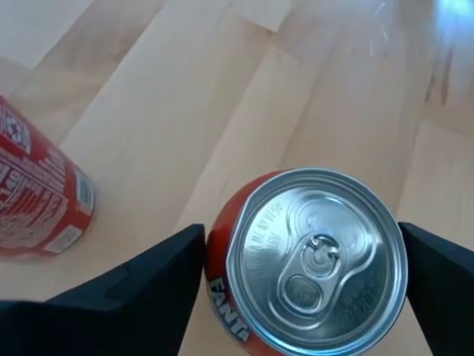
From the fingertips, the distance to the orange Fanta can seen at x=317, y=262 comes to 0.016 metres.
